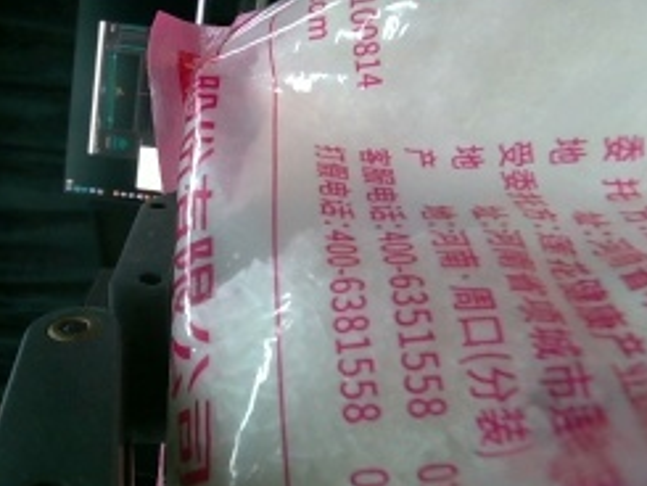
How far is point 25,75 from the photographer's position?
7.021 feet

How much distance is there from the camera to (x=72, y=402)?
0.061m

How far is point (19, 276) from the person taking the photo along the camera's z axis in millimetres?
2284

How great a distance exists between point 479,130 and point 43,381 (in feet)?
0.283

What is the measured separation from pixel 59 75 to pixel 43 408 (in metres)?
2.441

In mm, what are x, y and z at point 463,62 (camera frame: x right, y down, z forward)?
(26, -34, 111)

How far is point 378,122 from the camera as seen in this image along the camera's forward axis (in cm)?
11.4

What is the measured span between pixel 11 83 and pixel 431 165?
247.8 centimetres

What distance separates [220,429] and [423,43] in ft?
0.267

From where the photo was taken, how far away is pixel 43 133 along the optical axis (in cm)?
219.2

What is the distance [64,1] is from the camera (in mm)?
2116

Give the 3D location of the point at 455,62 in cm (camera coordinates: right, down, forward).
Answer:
(2.4, -3.4, 11.2)

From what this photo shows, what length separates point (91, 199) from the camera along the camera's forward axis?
2007mm

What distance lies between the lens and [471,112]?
0.367 feet

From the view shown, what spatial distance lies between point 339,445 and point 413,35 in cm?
8.0

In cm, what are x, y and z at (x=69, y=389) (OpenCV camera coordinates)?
(-2.9, 1.7, 6.3)

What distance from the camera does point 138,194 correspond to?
77.88 inches
